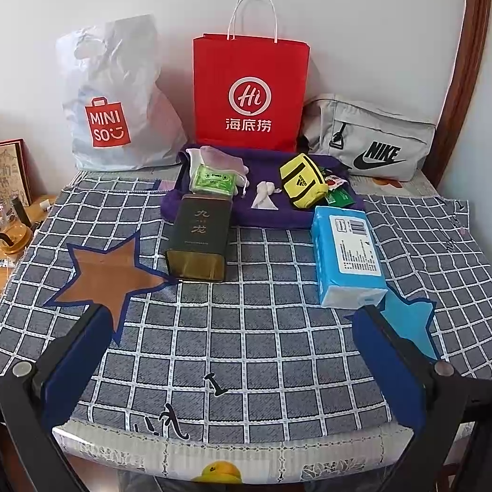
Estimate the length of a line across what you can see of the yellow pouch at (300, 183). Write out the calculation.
Real span ≈ 8.0 cm
Edge pixels: (286, 194), (321, 170)
Apparent span = √((321 - 286)² + (194 - 170)²) = 42 px
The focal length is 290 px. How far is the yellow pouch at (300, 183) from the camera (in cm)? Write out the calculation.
Depth = focal length · real span / apparent span = 290 · 8.0 / 42 = 55.2 cm
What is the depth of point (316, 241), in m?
0.433
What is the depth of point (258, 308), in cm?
37.9
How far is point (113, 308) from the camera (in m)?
0.357
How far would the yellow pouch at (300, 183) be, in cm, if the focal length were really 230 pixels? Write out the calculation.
Depth = focal length · real span / apparent span = 230 · 8.0 / 42 = 43.8 cm
